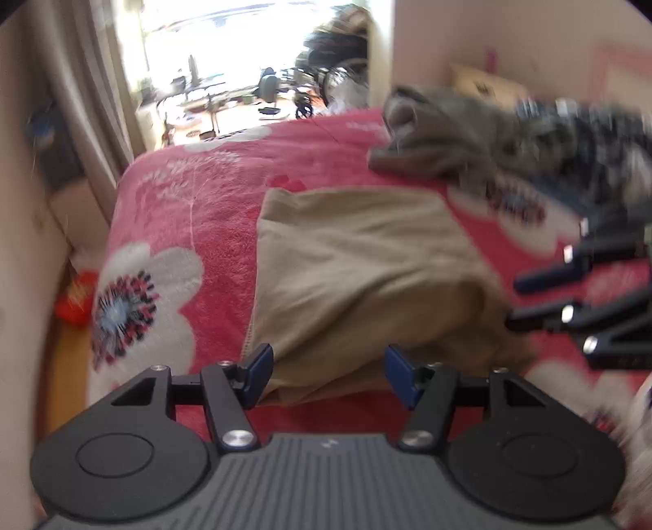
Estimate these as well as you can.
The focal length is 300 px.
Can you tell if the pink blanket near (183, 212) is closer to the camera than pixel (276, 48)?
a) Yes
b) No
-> a
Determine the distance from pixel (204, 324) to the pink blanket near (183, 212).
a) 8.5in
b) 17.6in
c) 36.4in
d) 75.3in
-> a
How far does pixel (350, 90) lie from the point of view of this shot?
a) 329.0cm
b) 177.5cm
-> b
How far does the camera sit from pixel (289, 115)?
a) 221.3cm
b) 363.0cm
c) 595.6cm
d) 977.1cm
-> a
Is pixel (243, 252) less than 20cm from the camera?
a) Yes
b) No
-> b
